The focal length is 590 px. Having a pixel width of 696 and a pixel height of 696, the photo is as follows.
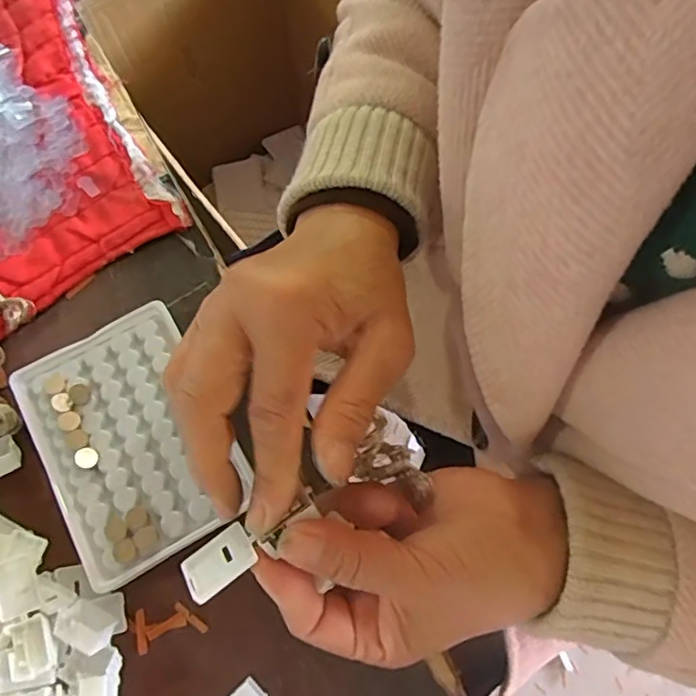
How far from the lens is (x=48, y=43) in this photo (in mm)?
420

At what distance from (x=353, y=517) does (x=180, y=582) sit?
130mm

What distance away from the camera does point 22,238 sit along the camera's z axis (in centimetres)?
37.6

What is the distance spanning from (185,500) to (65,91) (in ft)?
1.003

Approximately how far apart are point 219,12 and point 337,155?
2.433ft

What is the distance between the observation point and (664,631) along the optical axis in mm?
250

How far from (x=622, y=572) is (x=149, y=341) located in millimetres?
260

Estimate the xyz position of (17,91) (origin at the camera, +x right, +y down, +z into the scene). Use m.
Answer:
(-0.235, -0.183, 0.406)

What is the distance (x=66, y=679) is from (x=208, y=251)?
0.249 m

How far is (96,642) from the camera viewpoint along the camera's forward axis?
0.287 metres

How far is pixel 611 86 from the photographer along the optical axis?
0.172m

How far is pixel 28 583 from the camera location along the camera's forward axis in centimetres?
29.1

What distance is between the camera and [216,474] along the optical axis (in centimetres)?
22.2

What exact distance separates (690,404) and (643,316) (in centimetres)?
3.5

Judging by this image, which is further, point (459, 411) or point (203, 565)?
point (459, 411)

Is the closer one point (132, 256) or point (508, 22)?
point (508, 22)

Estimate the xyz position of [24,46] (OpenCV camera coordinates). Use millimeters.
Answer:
(-240, -223, 422)

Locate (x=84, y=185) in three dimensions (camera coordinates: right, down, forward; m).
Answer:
(-0.177, -0.109, 0.387)

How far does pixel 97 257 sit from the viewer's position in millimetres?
373

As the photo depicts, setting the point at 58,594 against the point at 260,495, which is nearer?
the point at 260,495

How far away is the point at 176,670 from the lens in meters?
0.305

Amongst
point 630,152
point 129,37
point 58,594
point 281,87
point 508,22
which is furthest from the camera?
point 281,87

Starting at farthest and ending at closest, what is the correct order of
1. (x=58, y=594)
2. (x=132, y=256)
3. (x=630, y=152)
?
(x=132, y=256) → (x=58, y=594) → (x=630, y=152)
